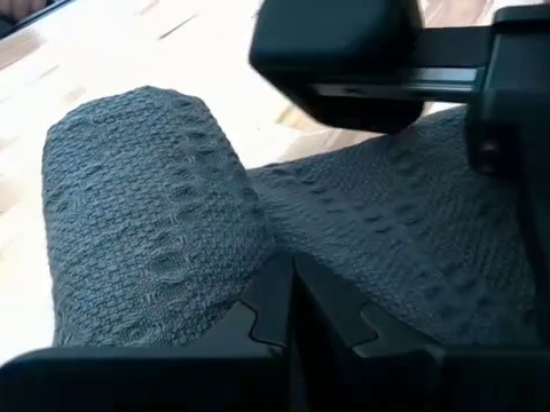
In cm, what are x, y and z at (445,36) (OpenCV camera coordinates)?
(5.0, -5.0, 11.1)

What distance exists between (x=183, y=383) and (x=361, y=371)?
0.030m

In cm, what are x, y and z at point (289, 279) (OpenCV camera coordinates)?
(0.3, 1.7, 8.4)

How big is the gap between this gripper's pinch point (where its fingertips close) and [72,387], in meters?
0.079

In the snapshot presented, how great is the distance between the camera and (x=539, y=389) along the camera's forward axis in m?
0.036

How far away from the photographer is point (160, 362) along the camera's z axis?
0.034 meters

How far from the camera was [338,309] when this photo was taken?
0.231 ft

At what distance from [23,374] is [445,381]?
1.57 inches

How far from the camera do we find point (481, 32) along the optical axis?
0.354ft

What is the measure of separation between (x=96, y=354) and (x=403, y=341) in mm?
46

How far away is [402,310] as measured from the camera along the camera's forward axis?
11.1 cm

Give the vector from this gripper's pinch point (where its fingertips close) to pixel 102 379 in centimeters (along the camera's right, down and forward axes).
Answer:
(-2.3, -0.3, -7.5)

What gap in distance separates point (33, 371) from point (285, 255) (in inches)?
2.84

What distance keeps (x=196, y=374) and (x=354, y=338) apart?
1.35 inches

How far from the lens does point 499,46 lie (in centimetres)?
10.1

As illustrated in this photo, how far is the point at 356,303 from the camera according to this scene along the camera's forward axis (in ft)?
0.240

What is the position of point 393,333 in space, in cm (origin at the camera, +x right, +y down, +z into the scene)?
(2.0, 2.1, 6.2)

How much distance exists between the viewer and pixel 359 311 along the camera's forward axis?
0.070 m

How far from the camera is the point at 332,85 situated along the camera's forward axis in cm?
11.7
